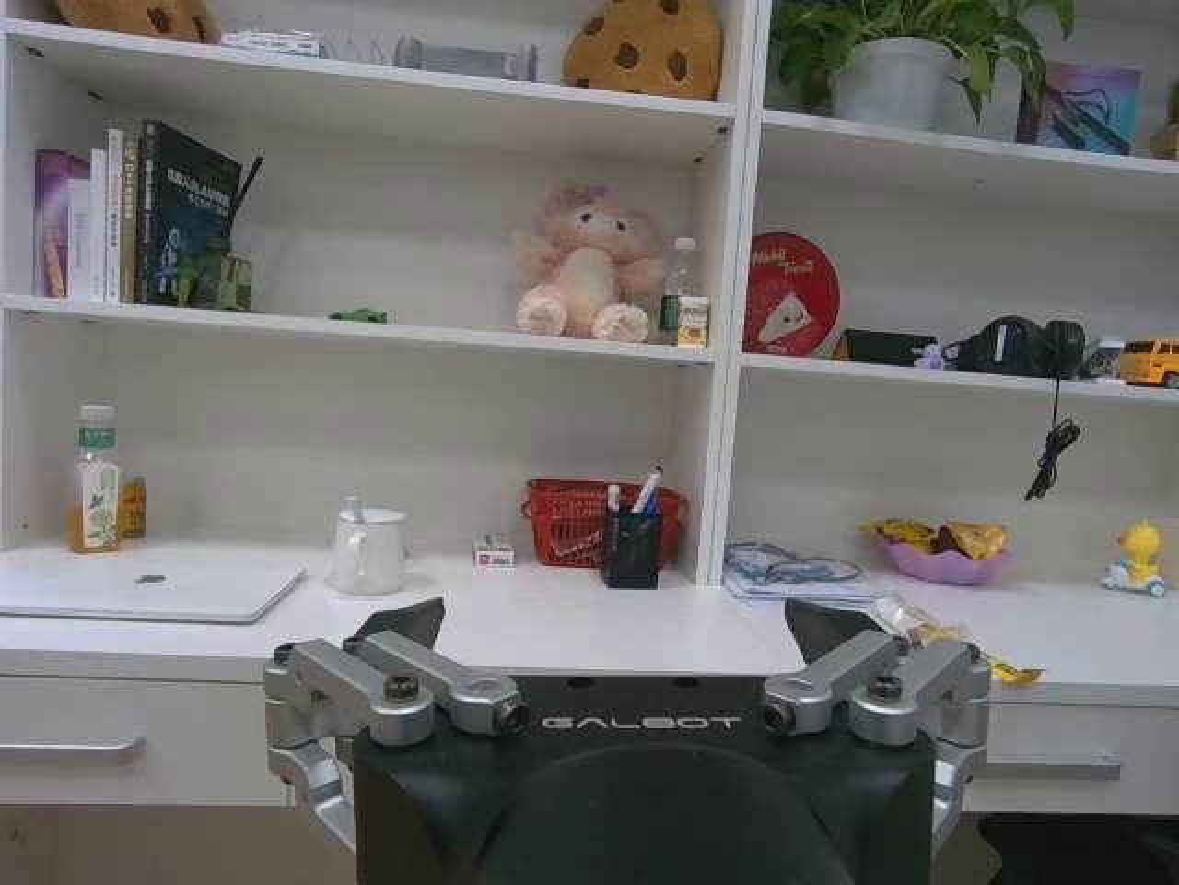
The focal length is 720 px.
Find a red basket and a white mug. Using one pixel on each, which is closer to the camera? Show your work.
Red basket: at (566, 507), depth: about 109.7 cm
White mug: at (371, 548), depth: about 89.5 cm
Depths: 89.5 < 109.7
Answer: white mug
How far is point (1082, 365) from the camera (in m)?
1.216
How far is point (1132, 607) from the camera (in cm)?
113.4
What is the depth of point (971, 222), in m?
1.310
